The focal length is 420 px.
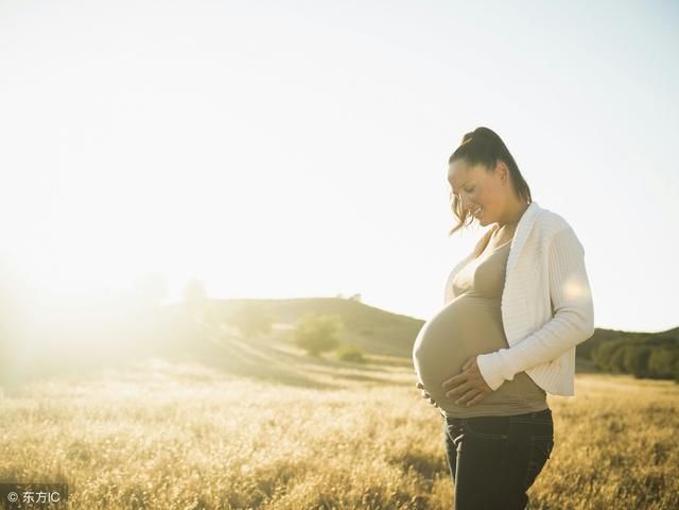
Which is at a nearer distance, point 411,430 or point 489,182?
point 489,182

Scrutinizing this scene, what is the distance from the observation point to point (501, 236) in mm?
2324

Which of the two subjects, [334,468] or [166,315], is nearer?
[334,468]

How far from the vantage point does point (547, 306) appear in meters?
2.01

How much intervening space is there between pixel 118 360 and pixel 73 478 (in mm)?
29589

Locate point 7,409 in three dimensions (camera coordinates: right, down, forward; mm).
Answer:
(-5518, 2569, 6941)

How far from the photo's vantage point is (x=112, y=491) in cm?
351

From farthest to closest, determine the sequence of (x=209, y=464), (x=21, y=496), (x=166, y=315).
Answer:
(x=166, y=315)
(x=209, y=464)
(x=21, y=496)

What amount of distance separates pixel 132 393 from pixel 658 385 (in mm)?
41305

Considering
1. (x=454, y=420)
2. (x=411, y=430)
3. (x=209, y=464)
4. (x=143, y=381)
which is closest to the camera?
(x=454, y=420)

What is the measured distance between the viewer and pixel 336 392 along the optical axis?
46.3 ft

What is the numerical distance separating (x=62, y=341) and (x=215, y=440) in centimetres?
3484

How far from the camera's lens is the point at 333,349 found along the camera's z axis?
53.2 meters

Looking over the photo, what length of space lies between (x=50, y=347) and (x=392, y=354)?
43918 mm

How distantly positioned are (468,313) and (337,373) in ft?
96.3

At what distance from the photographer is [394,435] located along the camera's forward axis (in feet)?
19.6

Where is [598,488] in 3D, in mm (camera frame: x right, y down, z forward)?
(2661, 2388, 4277)

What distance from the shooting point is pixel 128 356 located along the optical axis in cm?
3275

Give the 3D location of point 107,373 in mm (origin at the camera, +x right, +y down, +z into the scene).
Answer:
(-11881, 6063, 21375)

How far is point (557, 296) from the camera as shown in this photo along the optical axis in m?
1.95

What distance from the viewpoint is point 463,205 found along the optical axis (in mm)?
2309

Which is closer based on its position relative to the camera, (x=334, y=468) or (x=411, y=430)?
(x=334, y=468)

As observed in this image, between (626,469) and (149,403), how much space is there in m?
8.37
